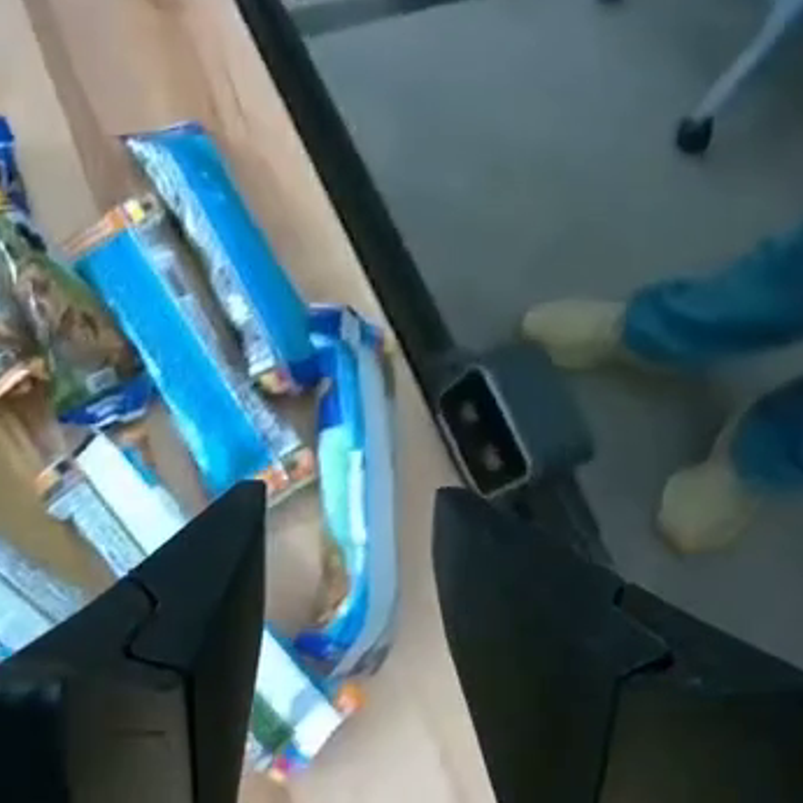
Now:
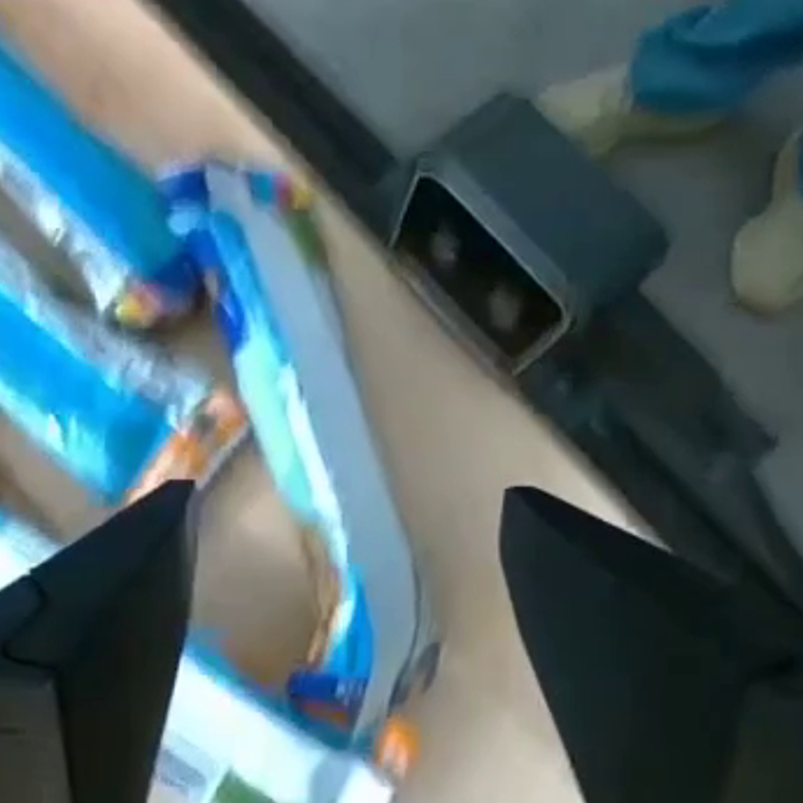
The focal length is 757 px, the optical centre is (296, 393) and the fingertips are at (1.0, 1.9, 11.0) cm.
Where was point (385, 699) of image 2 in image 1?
[350, 667]
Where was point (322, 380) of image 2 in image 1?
[374, 464]
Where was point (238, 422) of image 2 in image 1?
[310, 471]
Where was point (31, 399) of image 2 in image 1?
[191, 412]
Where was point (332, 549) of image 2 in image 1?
[350, 563]
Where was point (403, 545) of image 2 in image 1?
[394, 577]
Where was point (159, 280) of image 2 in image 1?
[293, 369]
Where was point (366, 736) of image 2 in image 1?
[333, 683]
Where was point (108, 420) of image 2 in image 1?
[234, 443]
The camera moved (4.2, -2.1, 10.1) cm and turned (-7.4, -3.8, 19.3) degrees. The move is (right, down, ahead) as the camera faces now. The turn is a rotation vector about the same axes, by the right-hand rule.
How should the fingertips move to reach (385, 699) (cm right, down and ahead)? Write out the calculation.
Match in image 1: (350, 667)
Lens distortion: small
With the camera's turn undone = (350, 667) rotated by (7.4, 3.8, -19.3) degrees = (467, 525)
Disparity in y = 525 - 699 = -174 px
Pixels from centre = 525 - 393 = 132 px
Depth = (focal length * move down - pixels from centre * move ahead) / disparity = (757 * (-2.1) - 132 * 10.1) / (-174) = (-1589.7 - 1333.2) / (-174) = -2922.9 / (-174) = 16.8 cm
Right of the camera = (x - centre x) * depth / focal length = (385 - 296) * 16.8 / 757 = 2.0 cm
Down from the camera = (y - centre y) * depth / focal length = (699 - 393) * 16.8 / 757 = 6.8 cm
Offset = (right, down, depth) - fingertips = (2.0, 6.8, 16.8) - (1.0, 1.9, 11.0) = (1.0, 4.9, 5.8) cm
Would closing now pinch that exact spot? no
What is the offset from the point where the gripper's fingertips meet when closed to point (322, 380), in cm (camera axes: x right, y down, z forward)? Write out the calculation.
Match in image 1: (374, 464)
Lens distortion: small
With the camera's turn undone = (374, 464) rotated by (7.4, 3.8, -19.3) degrees = (427, 330)
Disparity in x = 427 - 322 = 105 px
Pixels from centre = 427 - 296 = 131 px
Depth = (focal length * move right - pixels from centre * move ahead) / disparity = (757 * 4.2 - 131 * 10.1) / 105 = (3179.4 - 1323.1) / 105 = 1856.3 / 105 = 17.7 cm
Right of the camera = (x - centre x) * depth / focal length = (322 - 296) * 17.7 / 757 = 0.6 cm
Down from the camera = (y - centre y) * depth / focal length = (380 - 393) * 17.7 / 757 = -0.3 cm
Offset = (right, down, depth) - fingertips = (0.6, -0.3, 17.7) - (1.0, 1.9, 11.0) = (-0.4, -2.2, 6.7) cm
Would closing now pinch that exact spot? no
